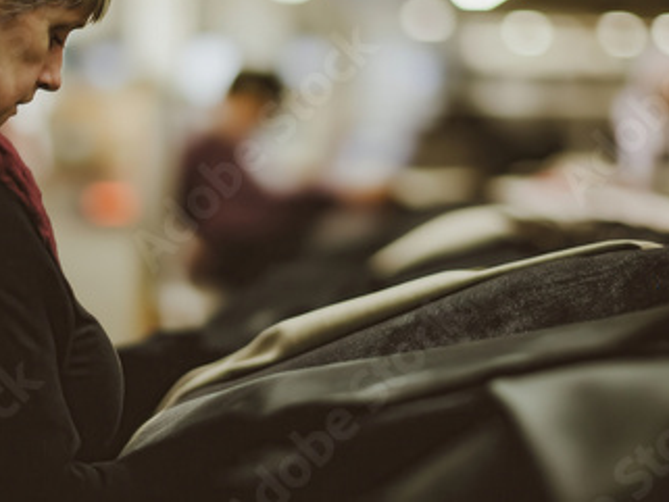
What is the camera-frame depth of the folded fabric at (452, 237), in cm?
193.4
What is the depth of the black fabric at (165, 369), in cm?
155.9
